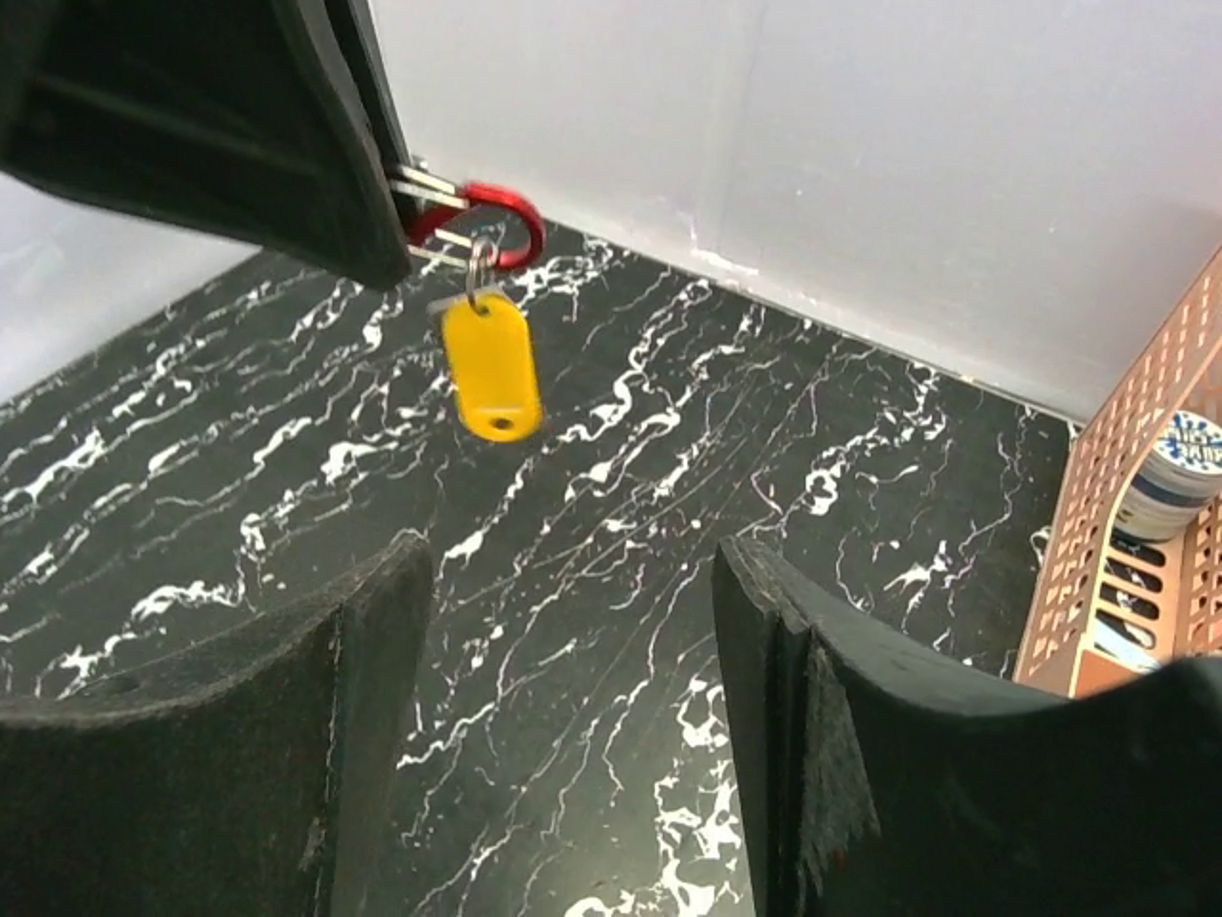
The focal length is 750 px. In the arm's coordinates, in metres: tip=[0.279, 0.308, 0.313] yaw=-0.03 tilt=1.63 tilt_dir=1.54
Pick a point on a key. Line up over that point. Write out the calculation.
Key: at (491, 367)
Spot straight below the gripper: (589, 911)
Offset right in the image ≈ -0.023 m
Offset up in the image ≈ 0.065 m
Image right, in the arm's axes = (cos(yaw), sin(yaw)) = (cos(-0.03), sin(-0.03)) = (1.000, -0.030)
Image up, in the arm's axes = (-sin(yaw), cos(yaw)) = (0.030, 1.000)
Move = offset right × image right + offset up × image up = -0.023 × (1.000, -0.030) + 0.065 × (0.030, 1.000) = (-0.021, 0.066) m
Target = tip + move = (0.279, 0.308) + (-0.021, 0.066) = (0.258, 0.374) m
Length of the move = √((-0.021)² + 0.066²) = 0.069 m
Already lined up (within 0.02 m)? 0.069 ≥ 0.02, so no
